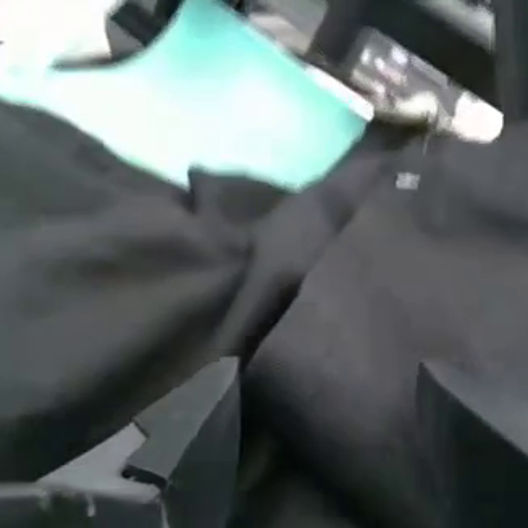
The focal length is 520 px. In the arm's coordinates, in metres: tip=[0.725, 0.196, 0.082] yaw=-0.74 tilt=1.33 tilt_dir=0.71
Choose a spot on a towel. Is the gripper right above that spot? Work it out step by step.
Towel: pixel (304, 307)
Where the gripper would land: (289, 435)
Offset right in the picture ~ -0.003 m
Offset up in the picture ~ 0.028 m
Picture right, in the arm's axes = (cos(yaw), sin(yaw)) = (cos(-0.74), sin(-0.74)) = (0.738, -0.674)
Picture up, in the arm's axes = (-sin(yaw), cos(yaw)) = (0.674, 0.738)
Move = offset right * picture right + offset up * picture up = -0.003 * (0.738, -0.674) + 0.028 * (0.674, 0.738) = (0.017, 0.023) m
Target = tip + move = (0.725, 0.196) + (0.017, 0.023) = (0.742, 0.219) m
Distance to move = sqrt(0.017**2 + 0.023**2) = 0.029 m
Lined up (within 0.02 m)? 0.029 >= 0.02, so no
